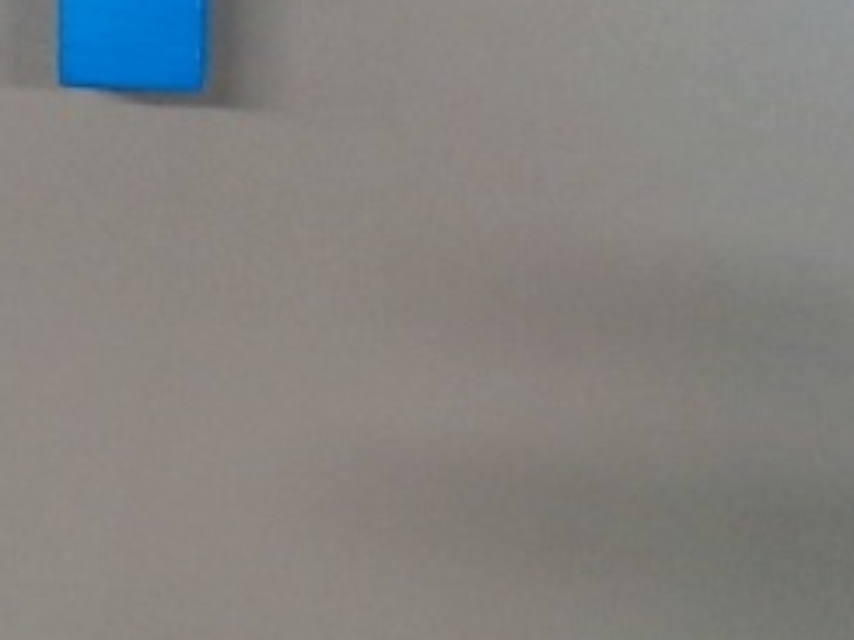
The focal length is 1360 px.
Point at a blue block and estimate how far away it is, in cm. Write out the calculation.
Pixel: (131, 1)
Edge pixels: (57, 19), (208, 19)
Span in the image = 208 - 57 = 151 px
Actual span ≈ 5.2 cm
Distance from the camera = focal length × actual span / span in the image = 1360 × 5.2 / 151 = 46.8 cm
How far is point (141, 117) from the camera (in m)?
0.527
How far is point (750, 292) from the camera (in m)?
0.541
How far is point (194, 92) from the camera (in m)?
0.524
